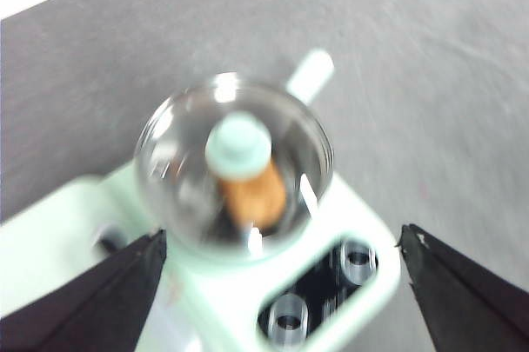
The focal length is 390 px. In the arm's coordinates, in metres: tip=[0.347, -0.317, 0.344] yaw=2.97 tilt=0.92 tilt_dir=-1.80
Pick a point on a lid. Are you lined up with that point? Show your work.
Lid: pixel (233, 162)
Where the gripper would land, going straight down: (267, 335)
Error right in the picture ~ -0.029 m
Error up in the picture ~ 0.102 m
Picture right, in the arm's axes = (cos(yaw), sin(yaw)) = (cos(2.97), sin(2.97)) = (-0.985, 0.171)
Picture up, in the arm's axes = (-sin(yaw), cos(yaw)) = (-0.171, -0.985)
Move = error right * picture right + error up * picture up = -0.029 * (-0.985, 0.171) + 0.102 * (-0.171, -0.985) = (0.011, -0.105) m
Target = tip + move = (0.347, -0.317) + (0.011, -0.105) = (0.358, -0.422) m
Distance to move = sqrt(0.011**2 + (-0.105)**2) = 0.106 m
Lined up (within 0.02 m)? 0.106 >= 0.02, so no
